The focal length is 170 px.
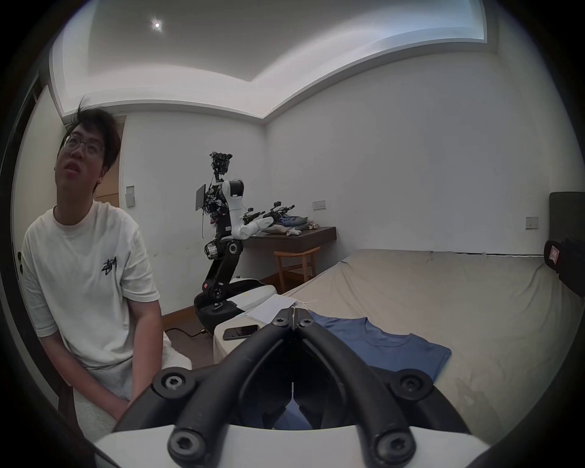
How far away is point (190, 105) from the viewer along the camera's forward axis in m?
1.405

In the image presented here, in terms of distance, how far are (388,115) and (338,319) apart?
1674 millimetres

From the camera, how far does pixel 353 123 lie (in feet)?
4.665

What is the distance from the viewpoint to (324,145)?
5.597ft

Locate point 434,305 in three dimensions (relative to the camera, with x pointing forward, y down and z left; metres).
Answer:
(0.536, 0.303, -0.606)

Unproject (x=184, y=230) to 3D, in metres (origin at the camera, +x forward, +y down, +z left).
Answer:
(1.595, -0.050, 1.136)

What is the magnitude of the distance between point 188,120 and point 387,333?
2535 mm

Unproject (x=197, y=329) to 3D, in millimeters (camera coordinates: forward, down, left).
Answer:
(1376, 926, 932)

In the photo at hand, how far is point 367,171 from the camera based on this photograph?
4.789ft

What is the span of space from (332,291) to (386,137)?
4.536 feet

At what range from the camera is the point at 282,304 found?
0.785 meters

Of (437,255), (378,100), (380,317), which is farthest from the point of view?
(378,100)

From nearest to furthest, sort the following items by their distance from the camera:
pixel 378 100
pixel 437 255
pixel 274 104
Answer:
pixel 437 255
pixel 378 100
pixel 274 104

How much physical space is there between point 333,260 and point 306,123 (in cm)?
164.7

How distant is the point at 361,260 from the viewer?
129.0 centimetres

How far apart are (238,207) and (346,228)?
1.103 m

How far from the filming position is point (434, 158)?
1011 mm

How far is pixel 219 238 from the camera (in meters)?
1.303

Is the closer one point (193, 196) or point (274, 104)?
point (193, 196)

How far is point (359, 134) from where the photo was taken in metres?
1.414

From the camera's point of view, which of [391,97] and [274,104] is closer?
[391,97]

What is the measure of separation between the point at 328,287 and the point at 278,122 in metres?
2.217

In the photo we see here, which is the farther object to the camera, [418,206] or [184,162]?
[184,162]
